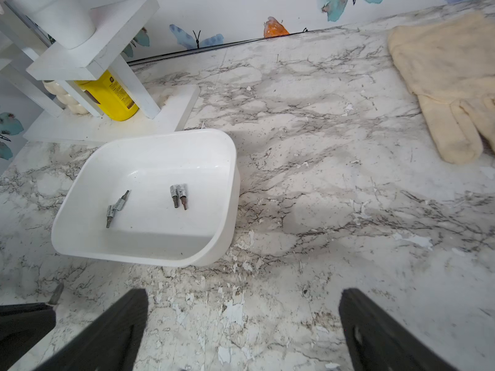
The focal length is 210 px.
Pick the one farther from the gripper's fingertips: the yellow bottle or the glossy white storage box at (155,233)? The yellow bottle
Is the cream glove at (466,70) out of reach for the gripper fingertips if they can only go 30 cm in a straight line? Yes
